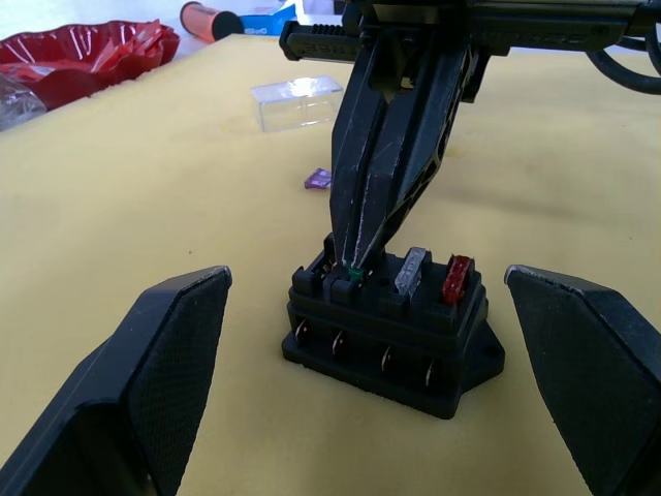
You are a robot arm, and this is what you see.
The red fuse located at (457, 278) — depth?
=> The depth is 5.0 in.
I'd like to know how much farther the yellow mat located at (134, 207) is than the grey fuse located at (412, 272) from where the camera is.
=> The gap is 3.9 in.
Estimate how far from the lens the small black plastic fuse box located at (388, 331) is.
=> That's 5.1 in.
